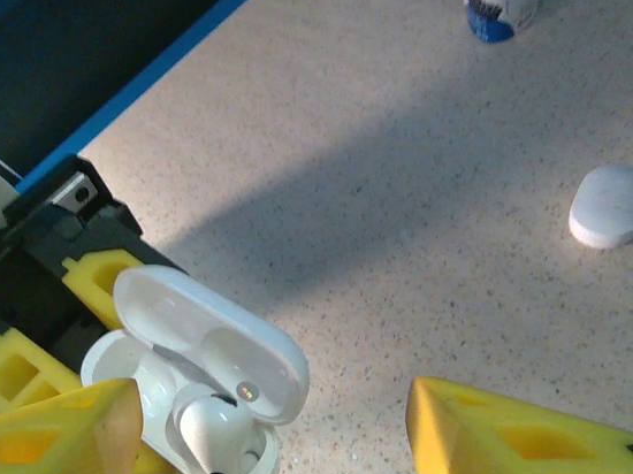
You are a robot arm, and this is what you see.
The earbud width? Reply in plain English. Answer: I'd put it at 1.6 cm.
Measure the earbud for me, longest side. Reply in plain English. Answer: It's 2.5 cm long.
What's the as-the-crow-flies distance from the earbud at (222, 435) to the charging case at (184, 337)? Reply in plain English. Answer: They're about 2.6 cm apart.
